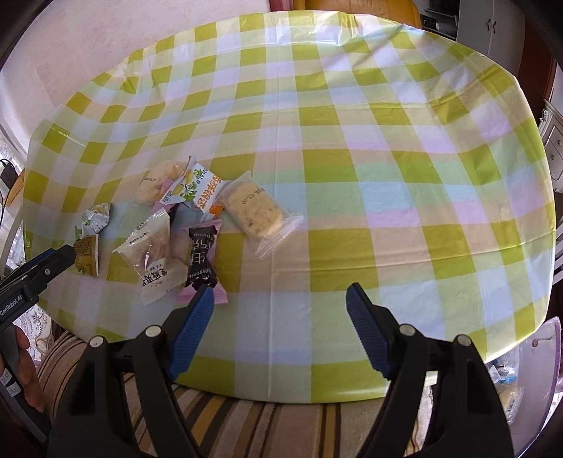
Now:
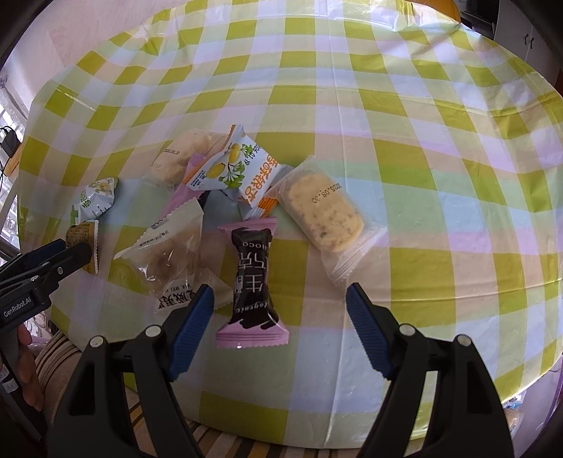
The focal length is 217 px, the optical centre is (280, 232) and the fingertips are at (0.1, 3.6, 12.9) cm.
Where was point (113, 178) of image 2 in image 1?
[107, 203]
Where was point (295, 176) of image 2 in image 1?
[231, 187]
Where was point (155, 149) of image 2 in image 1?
[138, 178]
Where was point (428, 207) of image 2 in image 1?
[347, 196]
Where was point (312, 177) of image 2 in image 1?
[244, 185]
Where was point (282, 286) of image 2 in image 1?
[225, 265]
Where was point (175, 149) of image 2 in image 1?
[152, 177]
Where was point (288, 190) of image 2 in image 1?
[227, 197]
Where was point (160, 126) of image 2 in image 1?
[141, 158]
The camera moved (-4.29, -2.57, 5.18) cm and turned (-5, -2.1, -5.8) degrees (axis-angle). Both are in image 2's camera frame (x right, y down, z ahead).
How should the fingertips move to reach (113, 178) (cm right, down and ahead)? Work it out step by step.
Same point in image 1: (107, 203)
Lens distortion: too large to triangulate
Depth ≈ 19.2 cm
Right of the camera ≈ -19.5 cm
Down from the camera ≈ -6.2 cm
Offset = (right, down, depth) - fingertips = (-19.5, -6.2, 19.2) - (0.1, 3.6, 12.9) = (-19.6, -9.8, 6.3) cm
Would the fingertips close on that exact spot? no
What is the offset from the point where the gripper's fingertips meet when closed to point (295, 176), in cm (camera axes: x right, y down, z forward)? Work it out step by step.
Same point in image 1: (231, 187)
Lens distortion: small
Corrected for the turn = (231, 187) rotated by (5, 2.1, 5.8) degrees = (244, 163)
Shift in x = 244 - 295 = -51 px
Pixels from centre = 244 - 280 = -36 px
Depth = (focal length · move right - pixels from centre · move ahead) / shift = (217 · (-4.29) - (-36) · 5.18) / (-51) = (-930.93 - (-186.48)) / (-51) = -744.45 / (-51) = 14.6 cm
Right of the camera = (x - centre x) · depth / focal length = (295 - 280) · 14.6 / 217 = 1.0 cm
Down from the camera = (y - centre y) · depth / focal length = (176 - 232) · 14.6 / 217 = -3.8 cm
Offset = (right, down, depth) - fingertips = (1.0, -3.8, 14.6) - (0.1, 3.6, 12.9) = (0.9, -7.4, 1.7) cm
Would the fingertips close on that exact spot? no
